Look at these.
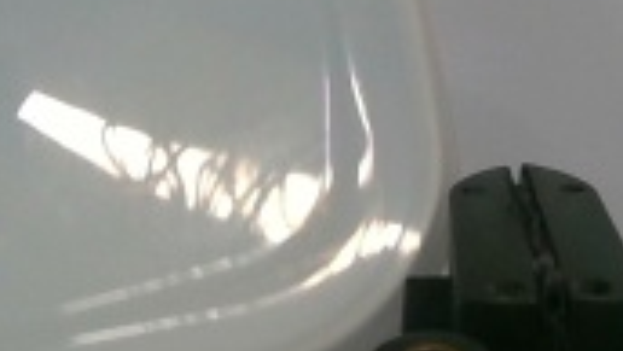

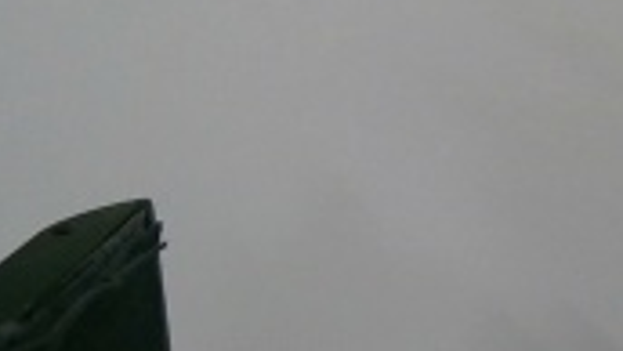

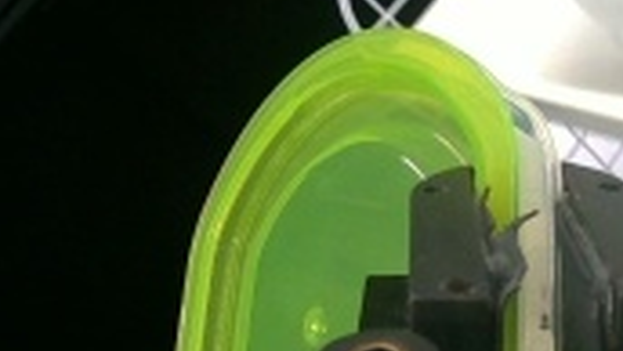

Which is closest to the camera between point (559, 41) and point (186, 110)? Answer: Point (559, 41).
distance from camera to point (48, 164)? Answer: ~118.9 cm.
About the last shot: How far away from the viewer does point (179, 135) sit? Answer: ~122.9 cm.
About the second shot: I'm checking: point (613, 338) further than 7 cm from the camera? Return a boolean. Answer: True
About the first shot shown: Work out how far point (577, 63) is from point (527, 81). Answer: ~1.3 cm.
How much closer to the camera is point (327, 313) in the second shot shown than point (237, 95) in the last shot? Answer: 107.8 cm.
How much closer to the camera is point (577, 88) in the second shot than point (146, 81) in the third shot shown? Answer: 102.1 cm.
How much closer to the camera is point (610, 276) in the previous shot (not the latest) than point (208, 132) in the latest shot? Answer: 109.3 cm.
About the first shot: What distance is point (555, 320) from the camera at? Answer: ~7.7 cm.
